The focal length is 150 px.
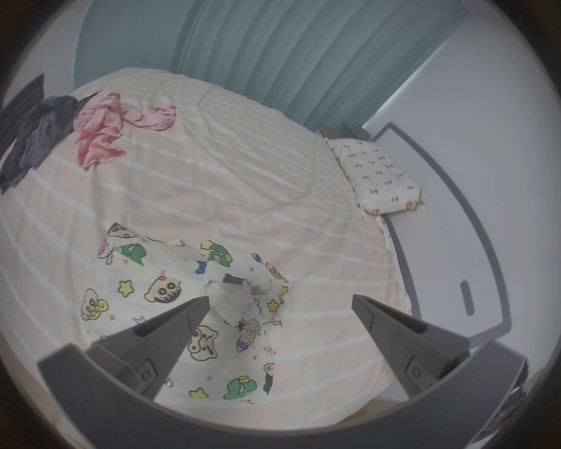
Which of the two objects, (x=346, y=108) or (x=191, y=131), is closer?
(x=191, y=131)

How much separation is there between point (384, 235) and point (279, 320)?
0.710 m

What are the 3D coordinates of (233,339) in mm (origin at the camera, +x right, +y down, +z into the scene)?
(-64, 156, 171)

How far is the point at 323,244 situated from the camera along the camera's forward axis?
40.8cm

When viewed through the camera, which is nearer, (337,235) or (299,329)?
(299,329)

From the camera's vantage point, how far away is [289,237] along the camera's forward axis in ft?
1.180

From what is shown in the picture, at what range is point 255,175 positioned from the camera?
41.6 cm

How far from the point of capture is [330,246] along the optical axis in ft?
1.369

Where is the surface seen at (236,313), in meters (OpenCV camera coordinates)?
(-0.058, 0.118, 0.180)

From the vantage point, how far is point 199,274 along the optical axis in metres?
0.184

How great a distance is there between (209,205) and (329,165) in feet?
2.195

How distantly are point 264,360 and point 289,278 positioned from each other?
0.159 metres

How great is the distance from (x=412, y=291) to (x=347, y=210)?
0.547 metres

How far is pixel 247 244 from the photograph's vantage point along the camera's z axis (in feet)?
0.967

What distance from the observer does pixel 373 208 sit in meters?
0.671

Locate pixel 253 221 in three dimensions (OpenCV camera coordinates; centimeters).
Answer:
(-5.8, -0.7, 33.0)

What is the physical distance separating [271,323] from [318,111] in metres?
1.569

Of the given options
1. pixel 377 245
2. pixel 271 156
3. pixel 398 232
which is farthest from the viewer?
pixel 398 232

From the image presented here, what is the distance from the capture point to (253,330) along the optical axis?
18.8 centimetres

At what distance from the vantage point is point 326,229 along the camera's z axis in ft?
1.475

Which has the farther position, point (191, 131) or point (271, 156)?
point (271, 156)

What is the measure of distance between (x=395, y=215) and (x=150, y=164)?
110.5cm

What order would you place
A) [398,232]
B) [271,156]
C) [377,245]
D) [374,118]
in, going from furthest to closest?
[374,118], [398,232], [377,245], [271,156]
